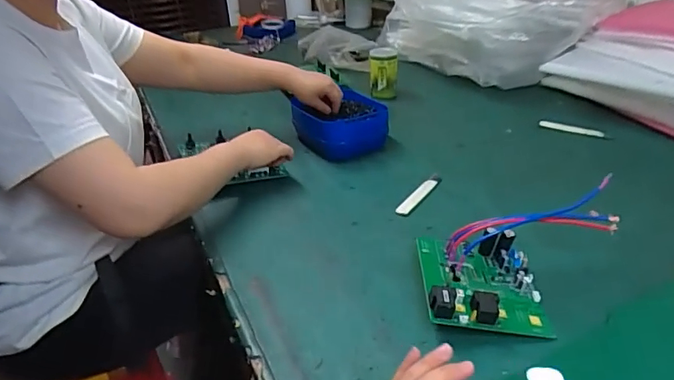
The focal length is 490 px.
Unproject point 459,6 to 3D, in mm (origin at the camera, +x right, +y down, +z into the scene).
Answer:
(315, -474, 1268)

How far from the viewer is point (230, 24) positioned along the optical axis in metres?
2.123

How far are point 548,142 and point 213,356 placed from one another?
2.981 ft

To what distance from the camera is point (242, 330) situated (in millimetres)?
570

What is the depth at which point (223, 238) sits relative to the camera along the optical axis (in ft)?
2.416

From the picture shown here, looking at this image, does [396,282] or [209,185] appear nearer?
[396,282]

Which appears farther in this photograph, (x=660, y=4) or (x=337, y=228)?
(x=660, y=4)

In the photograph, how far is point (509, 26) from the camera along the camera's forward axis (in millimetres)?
1088

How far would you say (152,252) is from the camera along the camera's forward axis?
82.5 cm

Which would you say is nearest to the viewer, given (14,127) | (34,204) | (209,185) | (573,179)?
(14,127)

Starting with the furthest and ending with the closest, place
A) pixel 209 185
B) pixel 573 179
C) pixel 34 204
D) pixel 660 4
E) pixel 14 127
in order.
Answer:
pixel 660 4
pixel 573 179
pixel 209 185
pixel 34 204
pixel 14 127

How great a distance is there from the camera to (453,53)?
129.4 cm

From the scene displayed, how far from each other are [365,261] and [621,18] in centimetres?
87.8

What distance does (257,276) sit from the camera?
25.88 inches

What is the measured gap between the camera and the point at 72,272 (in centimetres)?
71.7

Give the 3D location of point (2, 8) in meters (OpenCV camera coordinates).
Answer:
(-0.412, -0.222, 0.595)

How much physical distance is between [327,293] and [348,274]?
44 mm

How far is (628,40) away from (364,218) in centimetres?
73.2

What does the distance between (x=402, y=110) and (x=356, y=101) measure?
0.148 meters

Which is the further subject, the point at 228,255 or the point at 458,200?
the point at 458,200

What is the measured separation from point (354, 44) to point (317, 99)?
0.538m

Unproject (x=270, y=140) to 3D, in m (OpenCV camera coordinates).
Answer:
(-0.114, -0.085, 0.835)

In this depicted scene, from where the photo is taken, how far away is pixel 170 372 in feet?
3.912
